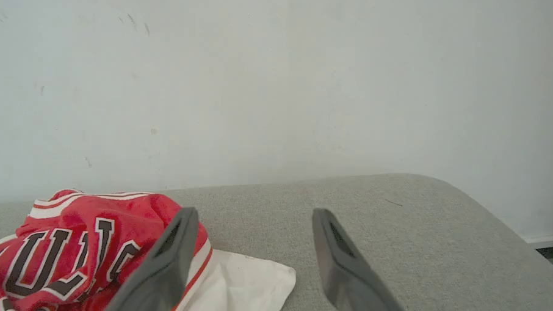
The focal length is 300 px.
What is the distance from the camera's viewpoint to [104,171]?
51.3 centimetres

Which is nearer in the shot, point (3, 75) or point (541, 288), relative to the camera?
point (541, 288)

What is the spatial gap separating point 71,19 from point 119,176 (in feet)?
0.833

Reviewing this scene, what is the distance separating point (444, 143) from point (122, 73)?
21.89 inches

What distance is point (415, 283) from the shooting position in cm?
25.6

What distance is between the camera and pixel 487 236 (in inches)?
12.87

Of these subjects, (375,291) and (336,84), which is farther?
(336,84)

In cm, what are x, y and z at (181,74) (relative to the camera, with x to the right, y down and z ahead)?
(-14.5, -12.1, 45.6)

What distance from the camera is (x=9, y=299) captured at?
16.6cm

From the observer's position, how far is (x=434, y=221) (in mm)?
346

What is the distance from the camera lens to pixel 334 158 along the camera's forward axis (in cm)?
55.4

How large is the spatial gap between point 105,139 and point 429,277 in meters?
0.493

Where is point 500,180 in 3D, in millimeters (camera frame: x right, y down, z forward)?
(444, 51, 618)

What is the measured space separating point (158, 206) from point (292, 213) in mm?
153

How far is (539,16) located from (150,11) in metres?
0.575

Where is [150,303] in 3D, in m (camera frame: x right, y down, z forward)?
(-0.030, 0.035, 0.068)

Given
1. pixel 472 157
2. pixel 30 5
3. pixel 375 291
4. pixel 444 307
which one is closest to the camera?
pixel 375 291

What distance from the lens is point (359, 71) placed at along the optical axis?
1.600 feet

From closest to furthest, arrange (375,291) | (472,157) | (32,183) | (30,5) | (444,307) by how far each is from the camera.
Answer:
1. (375,291)
2. (444,307)
3. (30,5)
4. (32,183)
5. (472,157)

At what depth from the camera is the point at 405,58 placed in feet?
1.597

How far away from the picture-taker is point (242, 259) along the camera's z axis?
269mm

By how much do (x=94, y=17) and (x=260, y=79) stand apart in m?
0.246
